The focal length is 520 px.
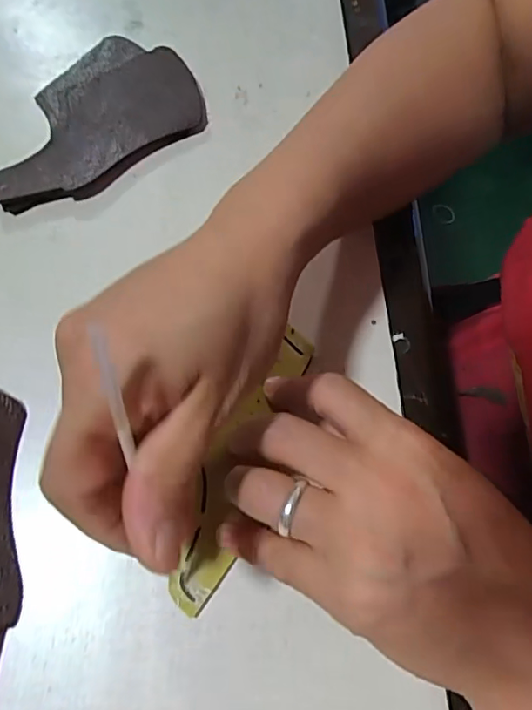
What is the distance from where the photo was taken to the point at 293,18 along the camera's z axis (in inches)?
14.51

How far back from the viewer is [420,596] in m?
0.174

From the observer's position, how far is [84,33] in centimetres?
36.0

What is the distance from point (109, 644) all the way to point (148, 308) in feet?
0.482

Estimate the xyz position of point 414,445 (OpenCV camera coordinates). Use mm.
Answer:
(57, 35, 199)

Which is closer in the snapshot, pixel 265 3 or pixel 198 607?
pixel 198 607

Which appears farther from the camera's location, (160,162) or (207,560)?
(160,162)

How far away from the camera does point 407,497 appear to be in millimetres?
187

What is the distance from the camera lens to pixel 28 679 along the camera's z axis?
0.214 m

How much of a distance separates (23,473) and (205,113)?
242 millimetres

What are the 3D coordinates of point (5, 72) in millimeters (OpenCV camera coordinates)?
(-178, -193, 348)

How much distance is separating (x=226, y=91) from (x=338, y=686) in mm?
340

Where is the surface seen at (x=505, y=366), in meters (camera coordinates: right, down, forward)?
(0.156, 0.007, 0.335)

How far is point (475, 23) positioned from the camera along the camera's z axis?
0.813 feet

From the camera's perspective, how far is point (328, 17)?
1.219ft

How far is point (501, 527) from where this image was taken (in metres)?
0.191

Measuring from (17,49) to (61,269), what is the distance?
0.623 ft

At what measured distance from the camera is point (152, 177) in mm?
315

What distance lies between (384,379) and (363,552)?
0.105 meters

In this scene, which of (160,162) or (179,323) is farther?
(160,162)

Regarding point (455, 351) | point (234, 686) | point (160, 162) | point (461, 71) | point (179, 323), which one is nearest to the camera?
point (179, 323)

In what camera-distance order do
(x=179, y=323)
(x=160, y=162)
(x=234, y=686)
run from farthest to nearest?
(x=160, y=162) > (x=234, y=686) > (x=179, y=323)

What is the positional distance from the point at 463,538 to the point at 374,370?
0.102m
